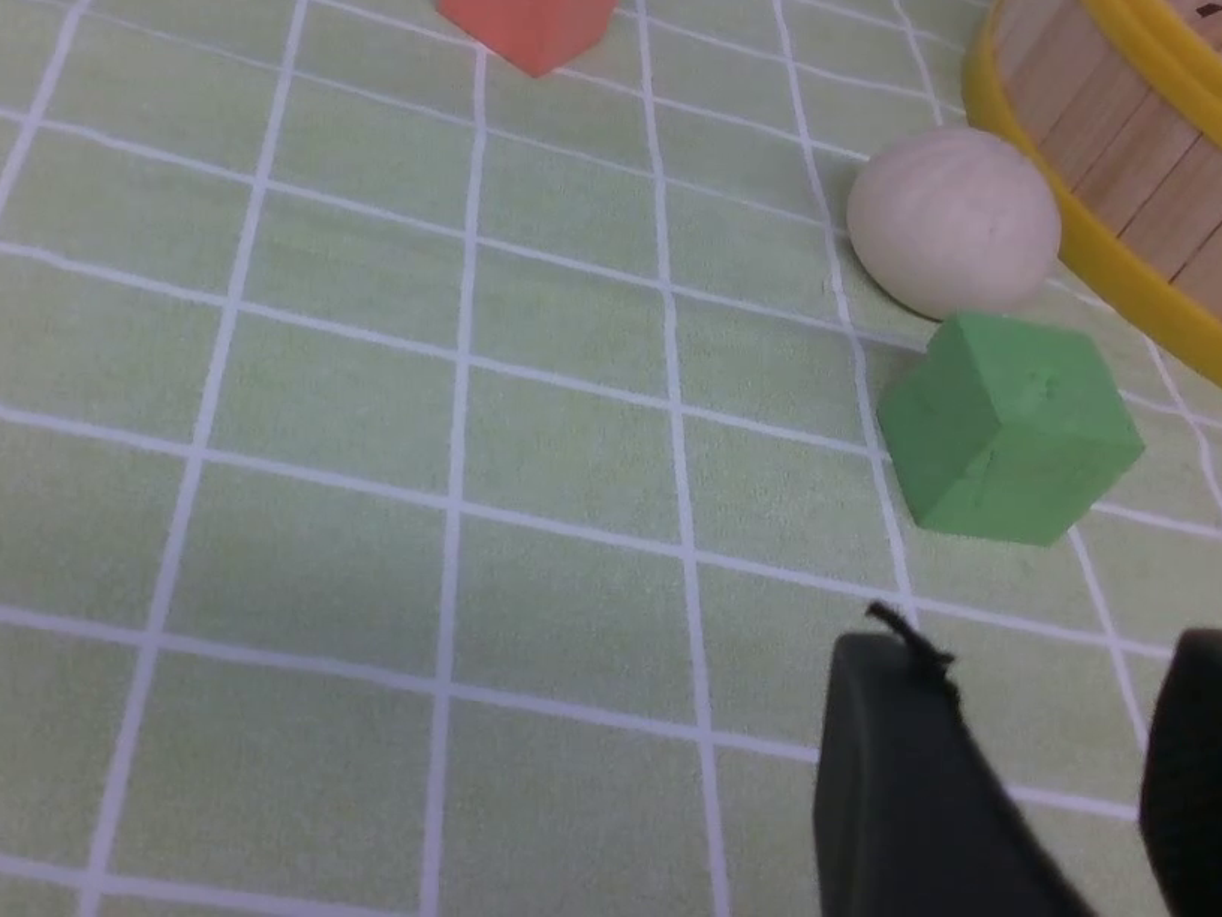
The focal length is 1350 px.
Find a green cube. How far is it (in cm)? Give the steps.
Pixel: (1013, 439)
Edge pixels: (915, 517), (1091, 341)
Size in pixels = sqrt((1091 - 915)**2 + (517 - 341)**2) = 249 px
Real size ~ 5.4 cm
Distance = focal length * real size / size in pixels = 1350 * 5.4 / 249 = 29.3 cm
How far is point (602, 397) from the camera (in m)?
0.288
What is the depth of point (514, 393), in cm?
28.1
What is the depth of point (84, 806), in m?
0.198
